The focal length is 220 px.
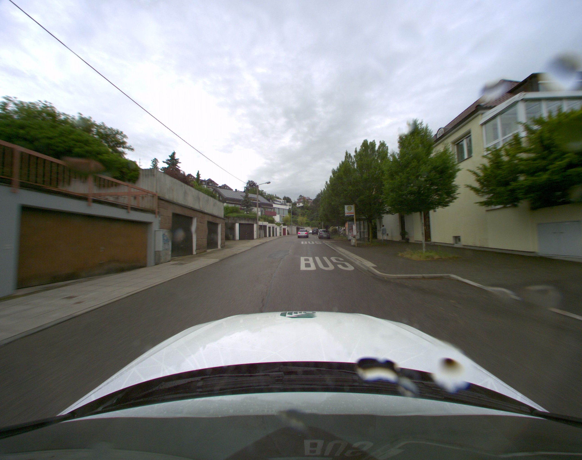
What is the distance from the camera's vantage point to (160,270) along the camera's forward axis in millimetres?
8099

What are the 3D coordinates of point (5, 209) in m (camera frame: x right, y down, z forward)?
(-6.59, -0.44, 4.95)

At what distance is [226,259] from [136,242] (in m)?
3.93

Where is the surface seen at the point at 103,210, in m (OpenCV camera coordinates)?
(-6.51, -0.60, 7.41)

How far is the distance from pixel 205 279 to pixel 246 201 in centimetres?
5028

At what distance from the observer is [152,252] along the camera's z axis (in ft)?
32.2

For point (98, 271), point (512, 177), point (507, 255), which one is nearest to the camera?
point (98, 271)

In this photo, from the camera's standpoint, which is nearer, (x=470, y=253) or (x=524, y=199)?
(x=524, y=199)

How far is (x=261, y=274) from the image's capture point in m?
7.48

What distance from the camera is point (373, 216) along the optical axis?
1717 cm

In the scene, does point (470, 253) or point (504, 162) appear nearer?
point (504, 162)

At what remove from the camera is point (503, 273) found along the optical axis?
6.64m

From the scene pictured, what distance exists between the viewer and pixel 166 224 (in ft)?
35.6

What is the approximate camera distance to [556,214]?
7.89m

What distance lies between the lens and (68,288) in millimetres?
5568

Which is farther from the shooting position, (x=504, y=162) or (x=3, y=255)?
(x=504, y=162)

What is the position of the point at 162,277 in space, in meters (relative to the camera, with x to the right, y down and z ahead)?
(-4.28, 1.57, 7.01)

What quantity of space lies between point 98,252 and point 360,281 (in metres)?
8.73

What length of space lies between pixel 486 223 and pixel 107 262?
16584mm

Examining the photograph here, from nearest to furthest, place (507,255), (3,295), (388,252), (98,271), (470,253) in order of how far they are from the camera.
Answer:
(3,295)
(98,271)
(507,255)
(470,253)
(388,252)

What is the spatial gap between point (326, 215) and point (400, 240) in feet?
50.6

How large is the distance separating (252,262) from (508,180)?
36.0ft

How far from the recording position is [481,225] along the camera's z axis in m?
11.2
